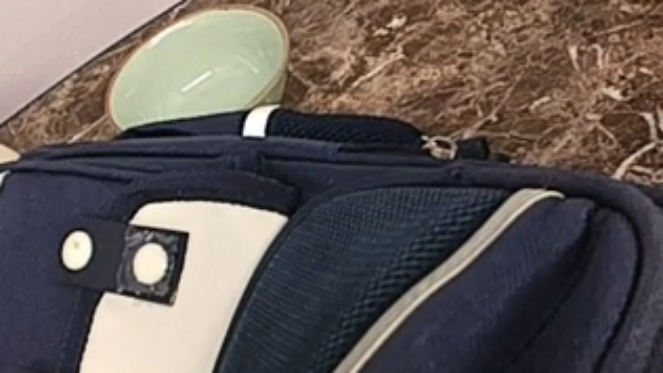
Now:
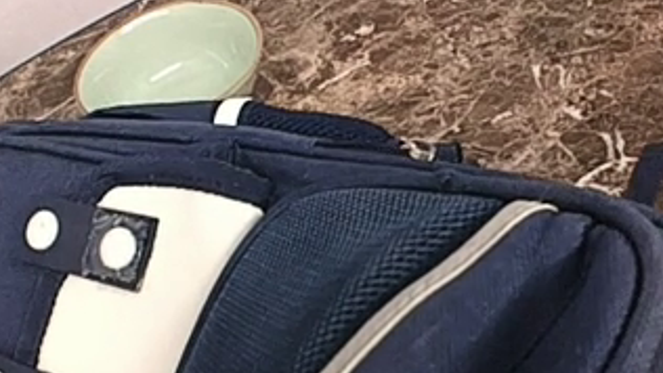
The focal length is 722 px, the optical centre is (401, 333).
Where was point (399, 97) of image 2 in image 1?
[434, 89]
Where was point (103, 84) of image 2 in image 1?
[135, 99]
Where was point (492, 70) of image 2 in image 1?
[527, 54]
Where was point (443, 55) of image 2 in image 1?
[477, 43]
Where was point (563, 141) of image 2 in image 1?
[603, 124]
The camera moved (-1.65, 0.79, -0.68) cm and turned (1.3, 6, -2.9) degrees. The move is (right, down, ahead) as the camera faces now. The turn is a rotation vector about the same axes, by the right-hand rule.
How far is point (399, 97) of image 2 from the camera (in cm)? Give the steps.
Same point in image 1: (434, 89)
Lens distortion: too large to triangulate
Depth by eye ≈ 45.2 cm
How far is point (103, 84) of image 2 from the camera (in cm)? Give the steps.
Same point in image 1: (135, 99)
Lens distortion: too large to triangulate
Depth by eye ≈ 41.4 cm
